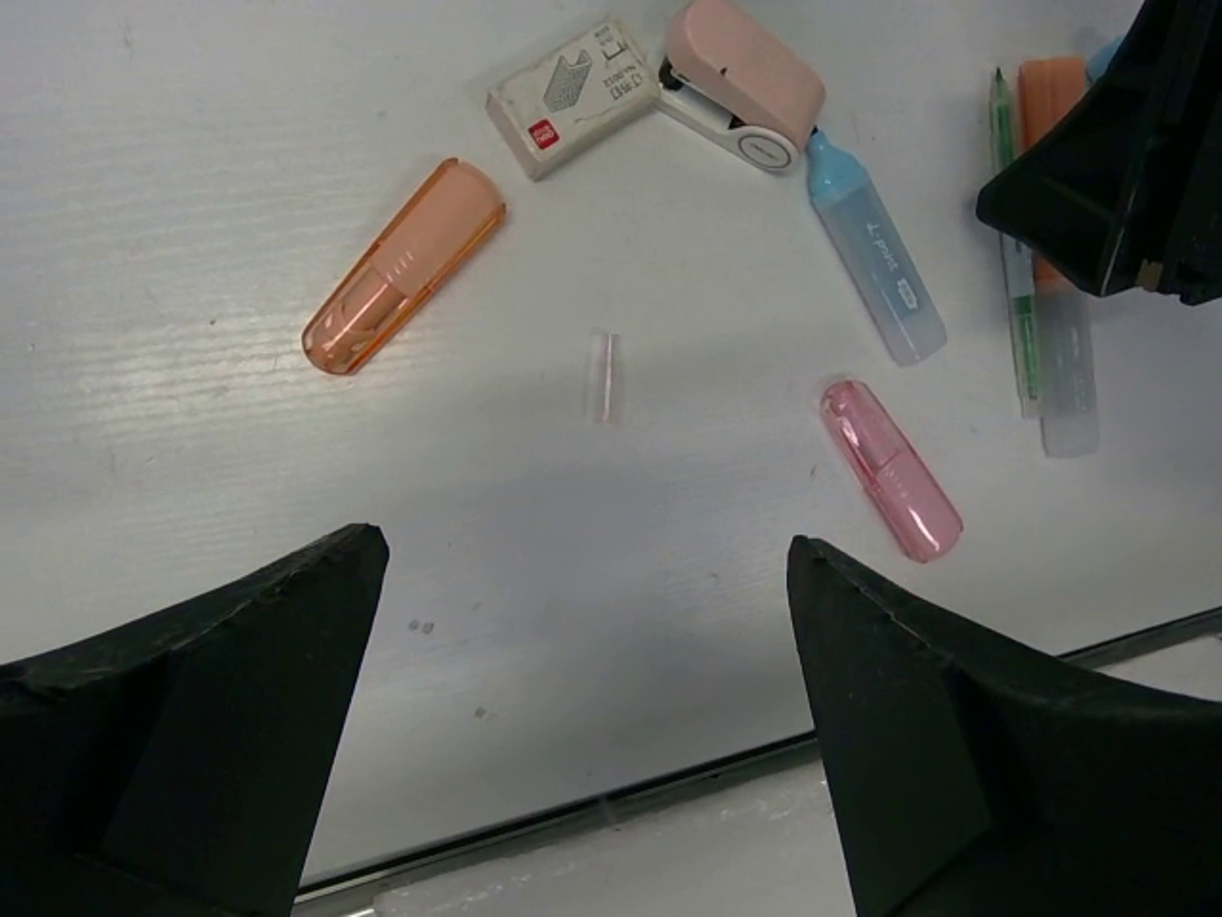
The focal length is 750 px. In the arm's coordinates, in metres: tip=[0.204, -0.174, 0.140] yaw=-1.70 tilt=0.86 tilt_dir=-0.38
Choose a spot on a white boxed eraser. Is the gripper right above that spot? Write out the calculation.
White boxed eraser: pixel (583, 90)
Spot straight below the gripper: (499, 491)
Error right in the picture ≈ 0.026 m
Error up in the picture ≈ 0.139 m
Picture right, in the arm's axes = (cos(yaw), sin(yaw)) = (cos(-1.70), sin(-1.70)) = (-0.129, -0.992)
Picture up, in the arm's axes = (-sin(yaw), cos(yaw)) = (0.992, -0.129)
Move = error right × picture right + error up × picture up = 0.026 × (-0.129, -0.992) + 0.139 × (0.992, -0.129) = (0.135, -0.044) m
Goal = tip + move = (0.204, -0.174) + (0.135, -0.044) = (0.339, -0.218) m
Distance to move = √(0.135² + (-0.044)²) = 0.142 m
Lined up (within 0.02 m)? 0.142 ≥ 0.02, so no
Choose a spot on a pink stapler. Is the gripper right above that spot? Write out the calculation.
Pink stapler: pixel (736, 85)
Spot straight below the gripper: (499, 491)
Error right in the picture ≈ 0.073 m
Error up in the picture ≈ 0.137 m
Picture right, in the arm's axes = (cos(yaw), sin(yaw)) = (cos(-1.70), sin(-1.70)) = (-0.129, -0.992)
Picture up, in the arm's axes = (-sin(yaw), cos(yaw)) = (0.992, -0.129)
Move = error right × picture right + error up × picture up = 0.073 × (-0.129, -0.992) + 0.137 × (0.992, -0.129) = (0.126, -0.090) m
Goal = tip + move = (0.204, -0.174) + (0.126, -0.090) = (0.330, -0.264) m
Distance to move = √(0.126² + (-0.090)²) = 0.155 m
Lined up (within 0.02 m)? 0.155 ≥ 0.02, so no
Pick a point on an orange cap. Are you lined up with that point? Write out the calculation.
Orange cap: pixel (455, 209)
Spot straight below the gripper: (499, 491)
Error right in the picture ≈ -0.017 m
Error up in the picture ≈ 0.097 m
Picture right, in the arm's axes = (cos(yaw), sin(yaw)) = (cos(-1.70), sin(-1.70)) = (-0.129, -0.992)
Picture up, in the arm's axes = (-sin(yaw), cos(yaw)) = (0.992, -0.129)
Move = error right × picture right + error up × picture up = -0.017 × (-0.129, -0.992) + 0.097 × (0.992, -0.129) = (0.098, 0.004) m
Goal = tip + move = (0.204, -0.174) + (0.098, 0.004) = (0.302, -0.170) m
Distance to move = √(0.098² + 0.004²) = 0.098 m
Lined up (within 0.02 m)? 0.098 ≥ 0.02, so no
